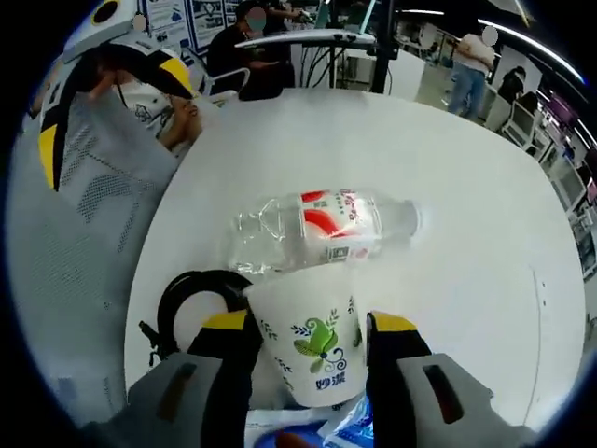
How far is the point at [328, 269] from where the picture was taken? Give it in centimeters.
10.0cm.
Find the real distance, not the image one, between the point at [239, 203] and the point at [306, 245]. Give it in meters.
0.114m.
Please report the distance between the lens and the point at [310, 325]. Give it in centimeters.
8.9cm.
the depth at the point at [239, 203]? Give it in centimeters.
21.0cm.
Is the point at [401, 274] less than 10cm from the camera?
Nope.
